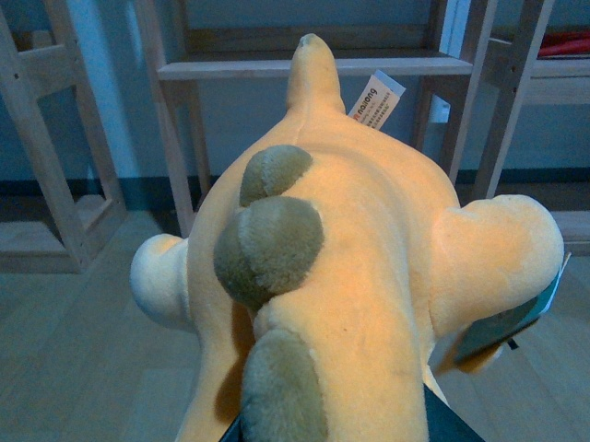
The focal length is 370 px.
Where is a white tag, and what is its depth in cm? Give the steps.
Location: (377, 100)
Edge pixels: (362, 92), (392, 110)
Apparent size = √((392 − 362)² + (110 − 92)²) = 35 px
Actual size ≈ 2.0 cm
Depth = focal length × actual size ÷ apparent size = 370 × 2.0 ÷ 35 = 21.1 cm
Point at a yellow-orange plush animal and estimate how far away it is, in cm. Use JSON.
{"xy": [369, 277], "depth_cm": 7.4}
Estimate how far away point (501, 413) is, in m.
0.615
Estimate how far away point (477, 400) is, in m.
0.633
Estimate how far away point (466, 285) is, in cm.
12.4
